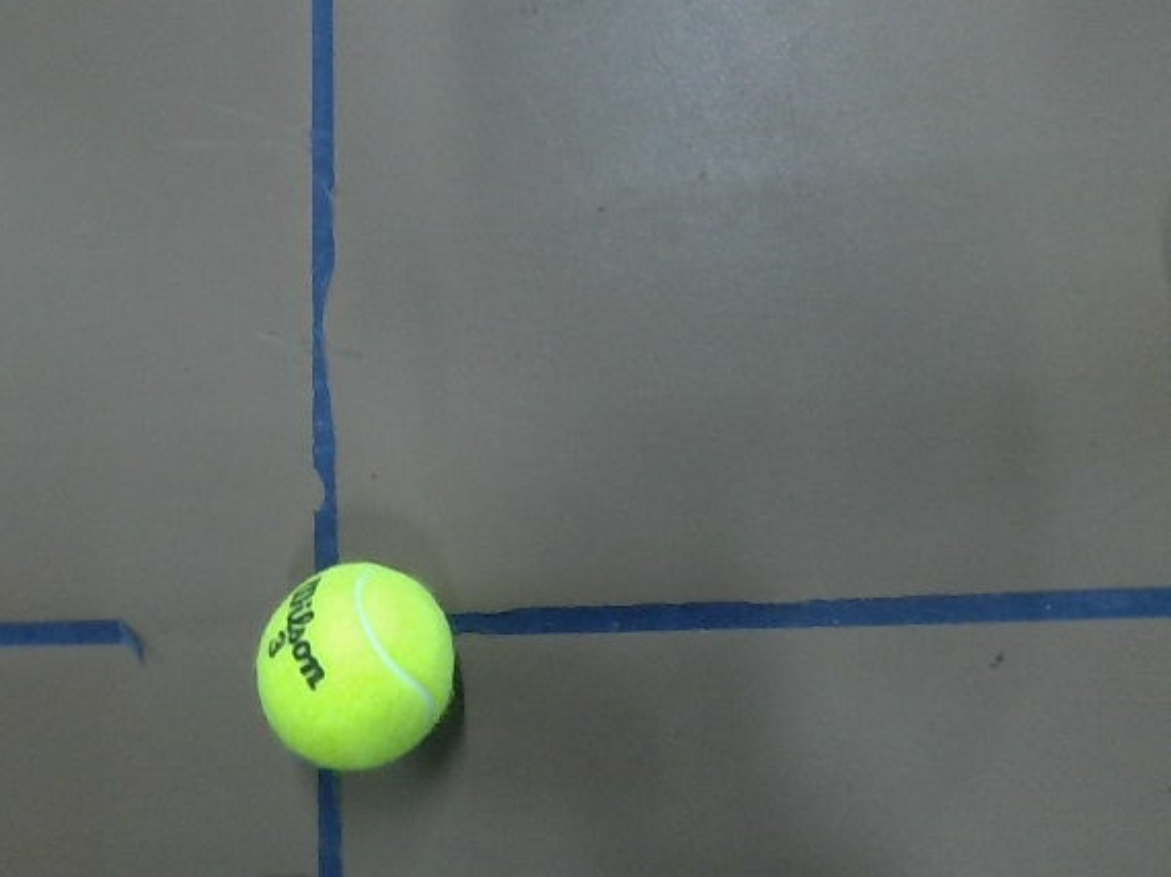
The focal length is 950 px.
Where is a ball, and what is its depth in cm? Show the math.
Location: (356, 650)
Edge pixels: (355, 563), (355, 769)
Size in pixels = 769 - 563 = 206 px
True size ~ 6.8 cm
Depth = focal length * true size / size in pixels = 950 * 6.8 / 206 = 31.4 cm
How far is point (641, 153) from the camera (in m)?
0.376
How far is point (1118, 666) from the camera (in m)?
0.320
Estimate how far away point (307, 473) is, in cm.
38.8
